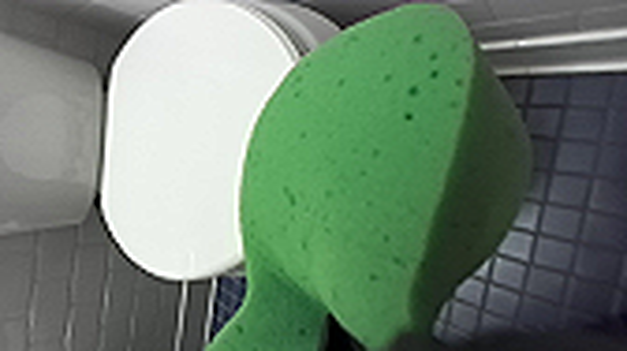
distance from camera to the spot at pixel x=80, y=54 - 28 in
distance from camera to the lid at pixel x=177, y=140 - 15 in
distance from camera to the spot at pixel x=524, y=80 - 21 in
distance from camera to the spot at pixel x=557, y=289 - 19 in
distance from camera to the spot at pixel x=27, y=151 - 22 in
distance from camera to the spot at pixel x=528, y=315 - 20 in
